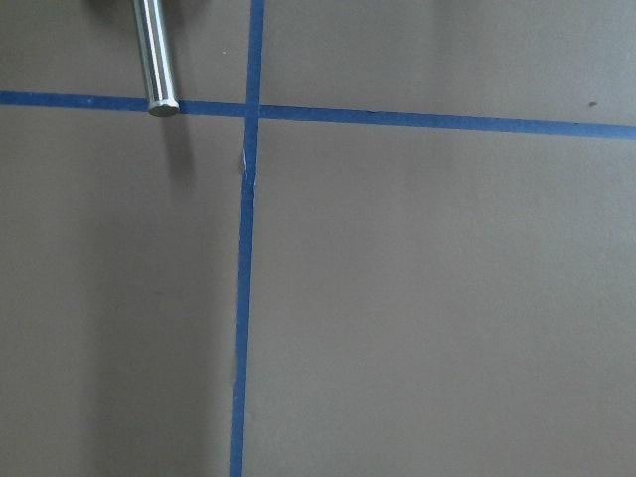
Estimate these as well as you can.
[request] Give me the range from the camera to the spot at (86, 331).
Options: 0.168 m | 1.418 m | 0.696 m | 0.342 m
[reply] 0.342 m
[request] Checking: how far is the spot at (86, 331) from the spot at (608, 154)?
Options: 0.422 m | 0.285 m | 0.192 m
[reply] 0.422 m
[request] Say how far the spot at (392, 441) is from the spot at (42, 209).
Options: 0.133 m | 0.316 m | 0.086 m | 0.205 m
[reply] 0.316 m
[request] how far is it the spot at (357, 367) to the spot at (301, 430)
Options: 0.064 m | 0.138 m
[reply] 0.064 m
[request] In this picture, how far from the camera is the spot at (392, 441)?
Options: 0.758 m | 0.354 m
[reply] 0.354 m
[request] Does the gap between the lens and the spot at (87, 367) exceed 0.2 m?
Options: No | Yes
[reply] Yes
[request] Give the depth of the spot at (301, 430) relative to the camera.
Options: 0.350 m | 0.181 m | 0.094 m | 0.048 m
[reply] 0.350 m
[request] Give me the range from the camera to the spot at (42, 209).
Options: 0.643 m | 0.339 m
[reply] 0.339 m
